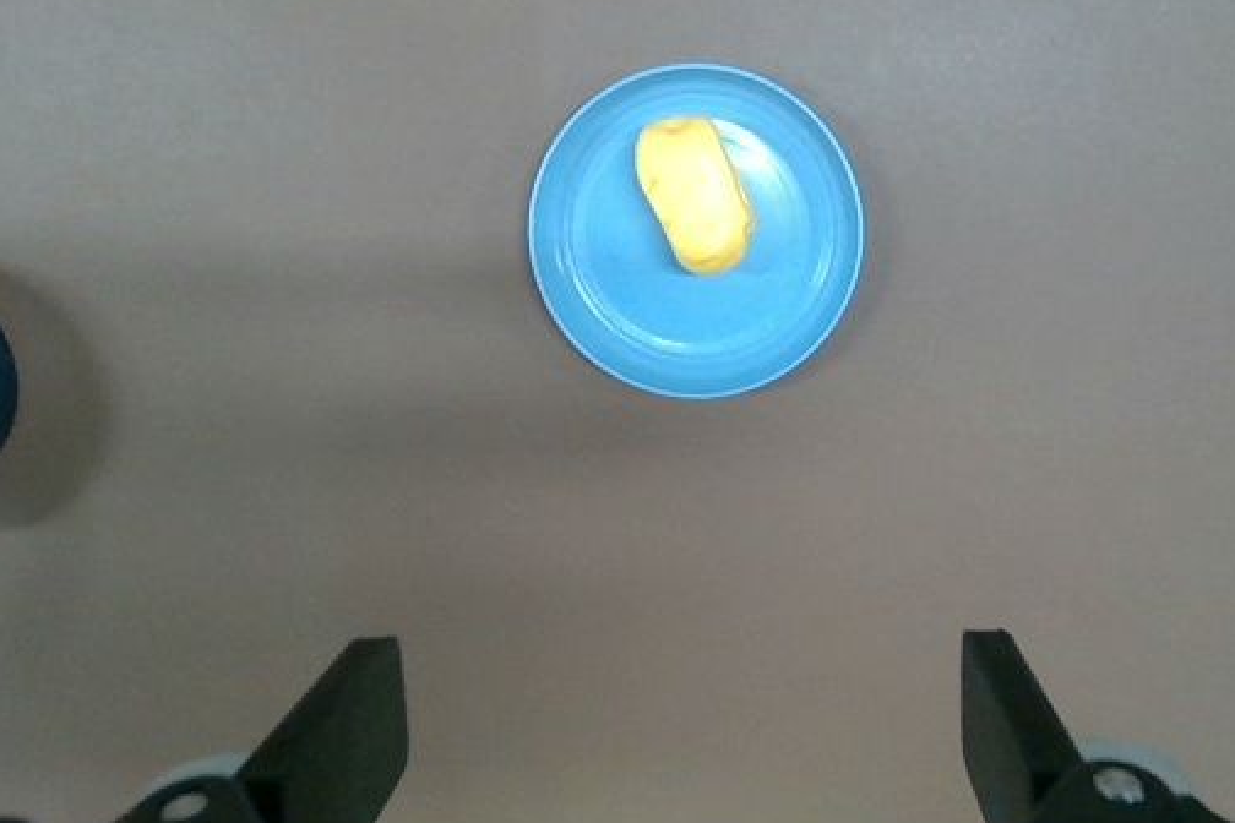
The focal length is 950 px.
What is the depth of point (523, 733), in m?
0.64
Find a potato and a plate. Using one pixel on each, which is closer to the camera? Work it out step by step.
Potato: pixel (692, 192), depth: about 52.3 cm
Plate: pixel (790, 302), depth: about 57.8 cm
Comparison: 52.3 < 57.8
Closer to the camera: potato
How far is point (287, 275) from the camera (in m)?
0.59
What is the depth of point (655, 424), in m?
0.60
